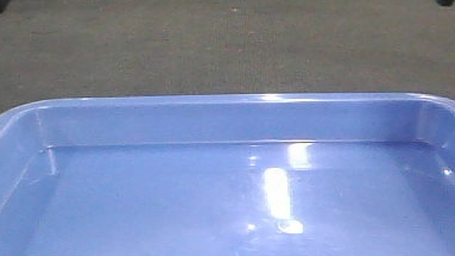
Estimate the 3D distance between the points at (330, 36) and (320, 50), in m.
0.06
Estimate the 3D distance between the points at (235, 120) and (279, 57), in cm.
22.0
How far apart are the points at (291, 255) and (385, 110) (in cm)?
16.8
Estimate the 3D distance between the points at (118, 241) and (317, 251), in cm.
10.8
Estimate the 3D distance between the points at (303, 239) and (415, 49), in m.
0.41
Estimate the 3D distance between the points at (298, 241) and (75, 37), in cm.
50.3
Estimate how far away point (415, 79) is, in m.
0.57
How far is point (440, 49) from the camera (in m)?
0.65
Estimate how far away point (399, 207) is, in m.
0.35
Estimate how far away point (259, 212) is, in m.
0.34
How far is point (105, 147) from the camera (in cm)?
42.7
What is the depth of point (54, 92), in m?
0.55
